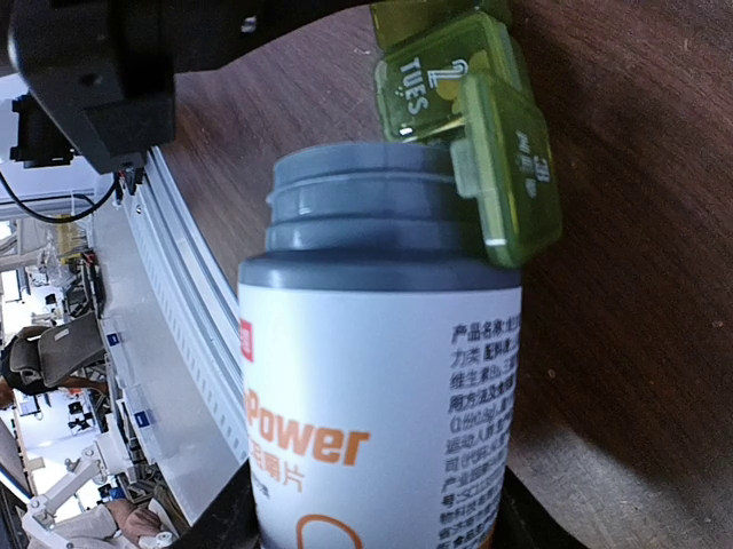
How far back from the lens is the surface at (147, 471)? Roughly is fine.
I'd estimate 30 inches.
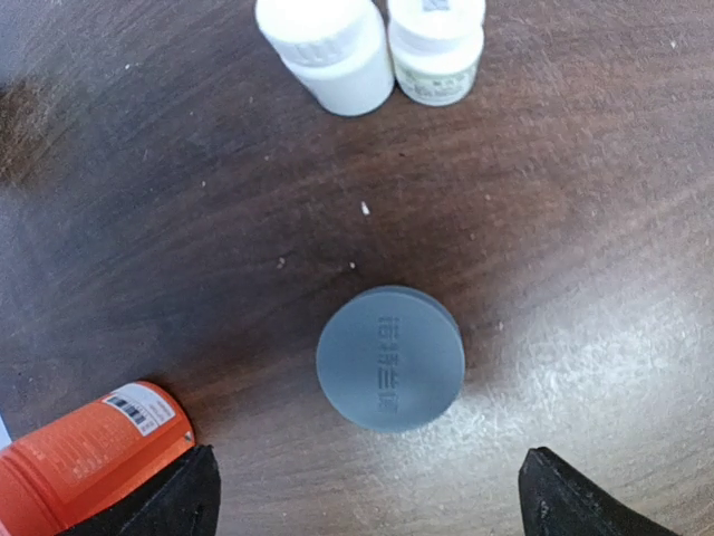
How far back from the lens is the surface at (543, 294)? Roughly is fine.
I'd estimate 5 inches.
